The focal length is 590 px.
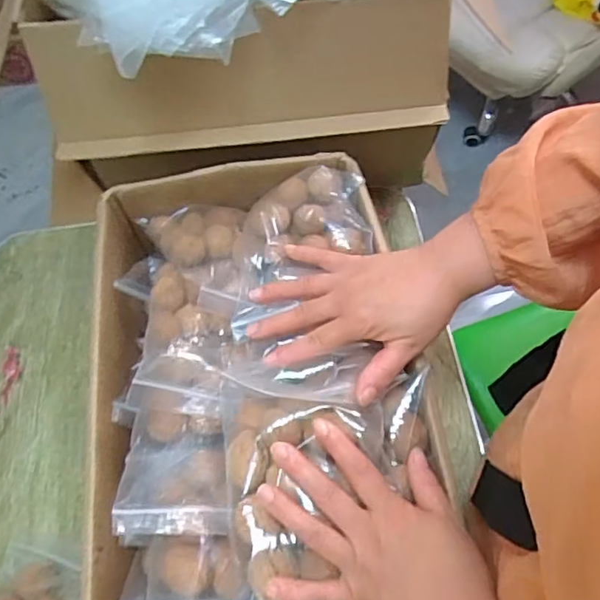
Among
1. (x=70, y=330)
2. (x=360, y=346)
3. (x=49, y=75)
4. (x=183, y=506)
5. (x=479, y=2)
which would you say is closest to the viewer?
(x=183, y=506)

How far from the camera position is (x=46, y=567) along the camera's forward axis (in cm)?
56.1

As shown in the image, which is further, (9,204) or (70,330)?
(9,204)

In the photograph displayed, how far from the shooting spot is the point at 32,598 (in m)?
0.547

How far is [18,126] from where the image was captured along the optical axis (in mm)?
1616

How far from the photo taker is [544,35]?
1373 mm

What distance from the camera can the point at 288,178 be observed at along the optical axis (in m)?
0.572

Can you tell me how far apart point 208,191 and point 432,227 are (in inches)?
49.98

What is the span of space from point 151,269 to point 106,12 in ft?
0.750

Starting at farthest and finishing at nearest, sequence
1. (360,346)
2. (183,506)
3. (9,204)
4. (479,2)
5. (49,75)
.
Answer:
(9,204)
(479,2)
(49,75)
(360,346)
(183,506)

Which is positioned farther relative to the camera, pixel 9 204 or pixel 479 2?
pixel 9 204

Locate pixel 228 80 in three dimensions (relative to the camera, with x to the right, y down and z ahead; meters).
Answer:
(-0.067, -0.205, 0.534)

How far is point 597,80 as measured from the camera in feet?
5.671

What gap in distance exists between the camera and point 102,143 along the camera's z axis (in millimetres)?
577

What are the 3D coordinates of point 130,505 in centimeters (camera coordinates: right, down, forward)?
(-11.1, 13.4, 41.2)

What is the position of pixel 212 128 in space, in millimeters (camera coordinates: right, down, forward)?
(-87, -172, 574)

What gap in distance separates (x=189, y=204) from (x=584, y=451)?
0.439 meters

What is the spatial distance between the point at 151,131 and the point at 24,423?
331mm

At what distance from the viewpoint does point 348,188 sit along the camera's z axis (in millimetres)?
539

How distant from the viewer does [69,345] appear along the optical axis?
0.682 meters

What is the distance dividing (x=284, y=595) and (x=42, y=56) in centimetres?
48.0

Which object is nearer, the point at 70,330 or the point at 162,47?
the point at 162,47

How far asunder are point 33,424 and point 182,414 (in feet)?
0.887
